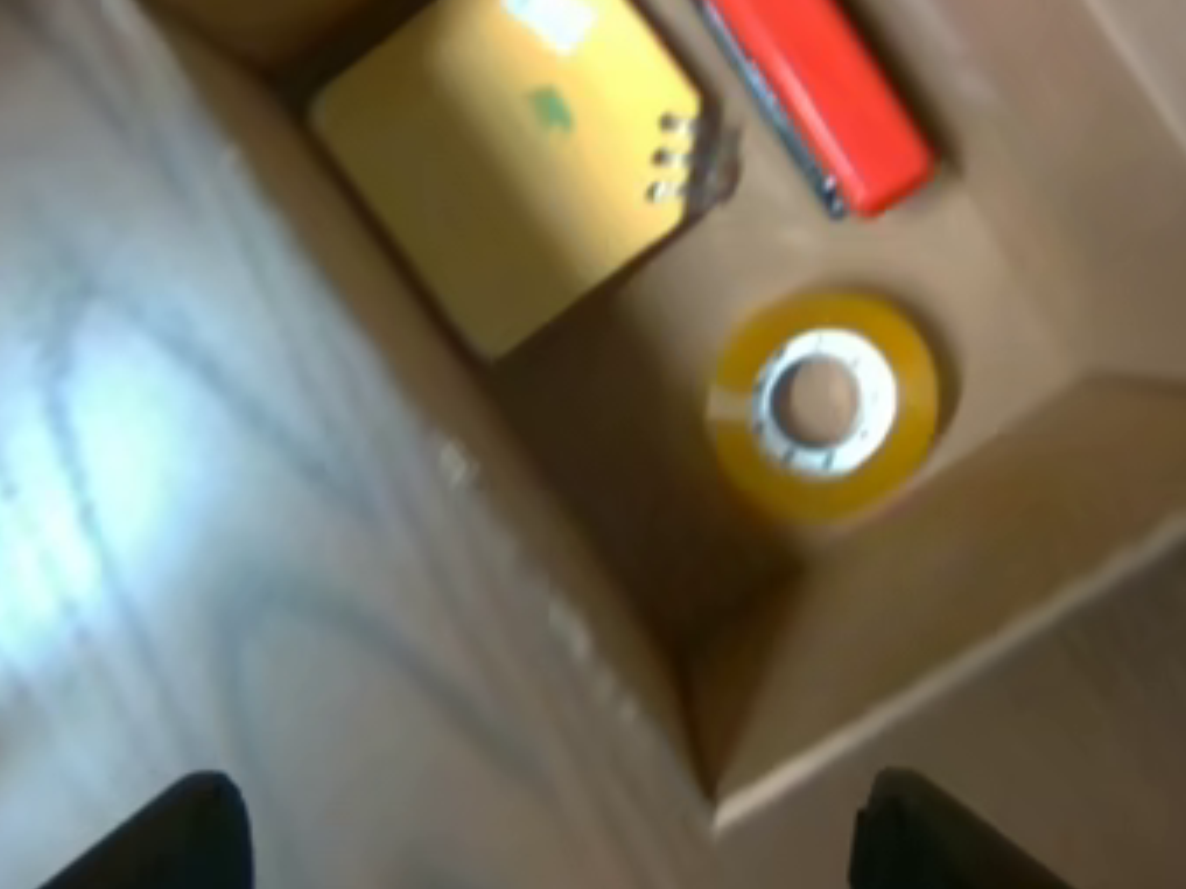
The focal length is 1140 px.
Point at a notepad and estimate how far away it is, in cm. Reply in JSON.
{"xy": [505, 127], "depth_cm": 27.9}
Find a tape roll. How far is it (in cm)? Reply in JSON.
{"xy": [809, 470], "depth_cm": 28.0}
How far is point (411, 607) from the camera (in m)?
0.308
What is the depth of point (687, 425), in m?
0.295
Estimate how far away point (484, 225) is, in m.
0.282
